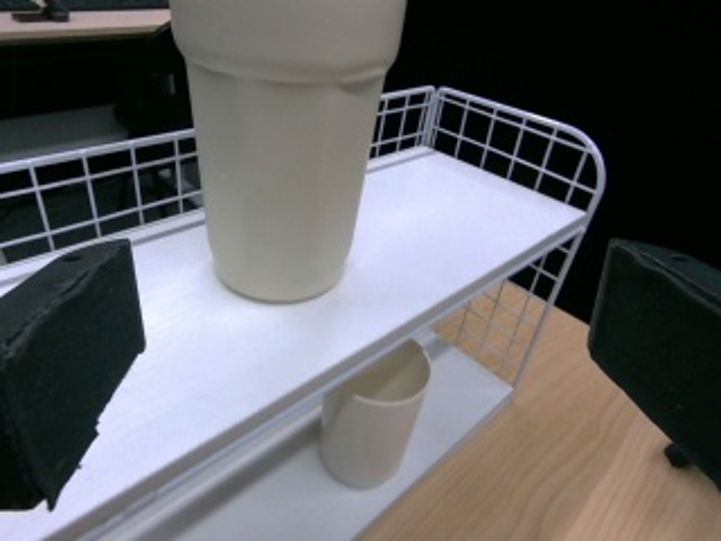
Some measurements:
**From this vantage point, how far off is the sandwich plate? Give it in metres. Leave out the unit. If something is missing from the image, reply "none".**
none

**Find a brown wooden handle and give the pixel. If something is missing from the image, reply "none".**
none

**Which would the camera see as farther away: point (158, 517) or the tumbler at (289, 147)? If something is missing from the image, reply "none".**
point (158, 517)

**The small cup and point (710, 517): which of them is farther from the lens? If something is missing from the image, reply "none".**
point (710, 517)

